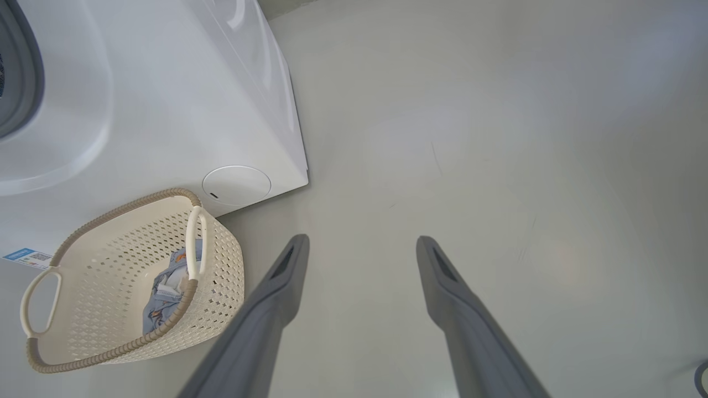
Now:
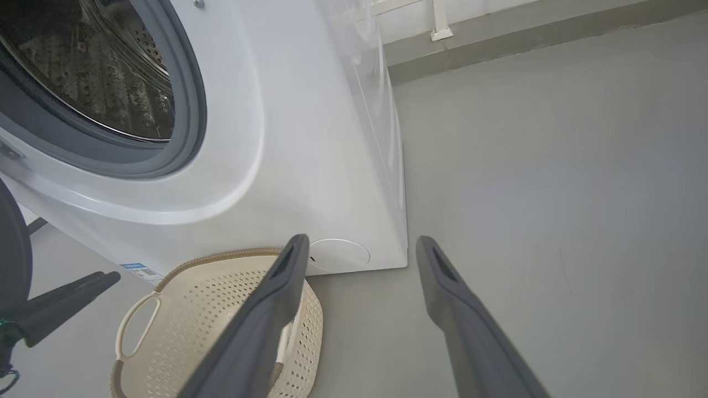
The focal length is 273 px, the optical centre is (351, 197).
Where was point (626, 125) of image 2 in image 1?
[477, 29]
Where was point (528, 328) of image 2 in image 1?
[409, 205]
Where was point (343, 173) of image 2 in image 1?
[207, 90]
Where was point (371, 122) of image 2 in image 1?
[224, 34]
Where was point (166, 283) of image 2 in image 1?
[62, 256]
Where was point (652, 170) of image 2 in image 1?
[496, 63]
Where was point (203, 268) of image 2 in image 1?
[100, 233]
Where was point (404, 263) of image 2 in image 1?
[304, 181]
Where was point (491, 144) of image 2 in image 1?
[371, 63]
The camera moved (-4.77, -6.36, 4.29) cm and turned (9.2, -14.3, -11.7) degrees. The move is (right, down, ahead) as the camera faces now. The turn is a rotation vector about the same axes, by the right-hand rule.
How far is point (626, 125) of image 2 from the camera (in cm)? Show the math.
In image 1: (477, 29)
Lens distortion: too large to triangulate
Depth by eye ≈ 49.8 cm
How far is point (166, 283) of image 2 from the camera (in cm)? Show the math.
In image 1: (62, 256)
Lens distortion: too large to triangulate
Depth by eye ≈ 45.9 cm
